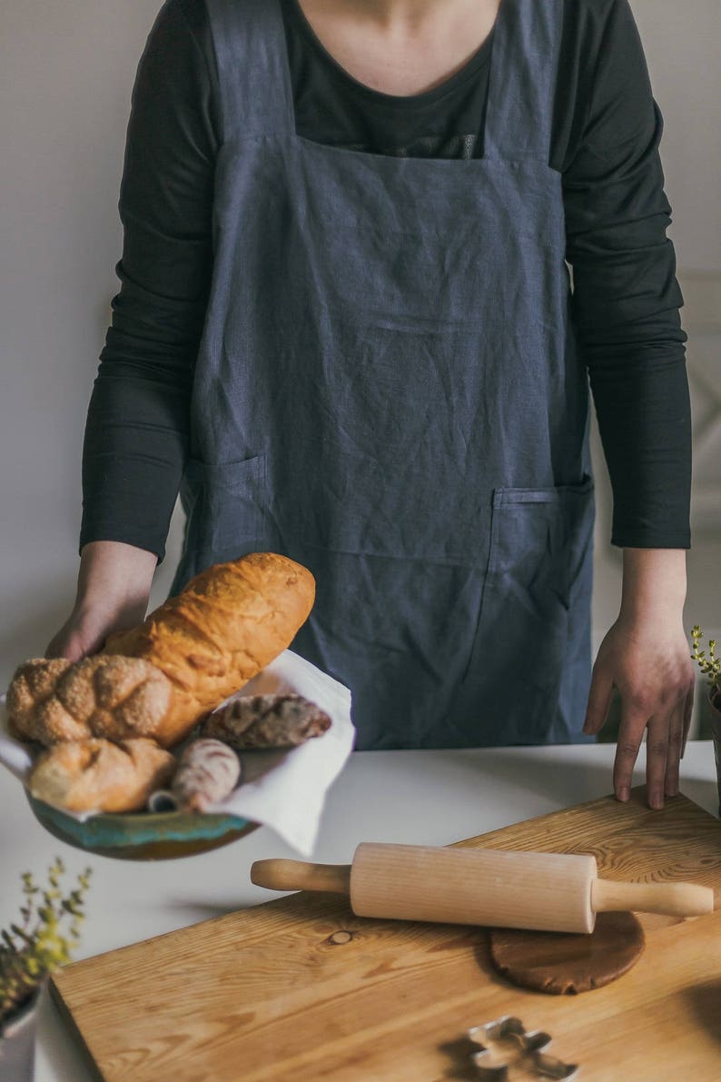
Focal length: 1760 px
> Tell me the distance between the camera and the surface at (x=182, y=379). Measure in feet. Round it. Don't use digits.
Six feet.
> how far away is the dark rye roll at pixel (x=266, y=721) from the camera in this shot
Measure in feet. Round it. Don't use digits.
Five feet.
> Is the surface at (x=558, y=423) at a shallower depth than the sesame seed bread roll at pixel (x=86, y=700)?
Nope.
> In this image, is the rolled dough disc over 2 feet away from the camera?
Yep.
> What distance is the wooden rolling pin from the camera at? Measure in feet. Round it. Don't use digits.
Five feet.
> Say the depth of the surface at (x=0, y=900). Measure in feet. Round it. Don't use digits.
Five feet.
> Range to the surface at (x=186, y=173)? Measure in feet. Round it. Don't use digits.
Six feet.
